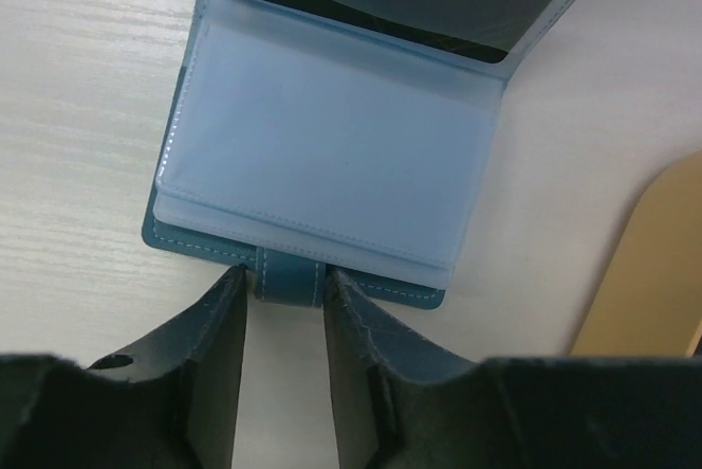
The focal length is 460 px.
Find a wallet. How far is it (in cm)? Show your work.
Pixel: (351, 61)
Endpoints: (179, 75), (489, 145)
Size in pixels = √((489 − 179)² + (145 − 75)²) = 318 px
Physical size ≈ 9.7 cm
Depth = focal length × physical size / size in pixels = 460 × 9.7 / 318 = 14.0 cm
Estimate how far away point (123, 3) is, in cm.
14.2
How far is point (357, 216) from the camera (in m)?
0.14
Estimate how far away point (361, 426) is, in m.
0.07
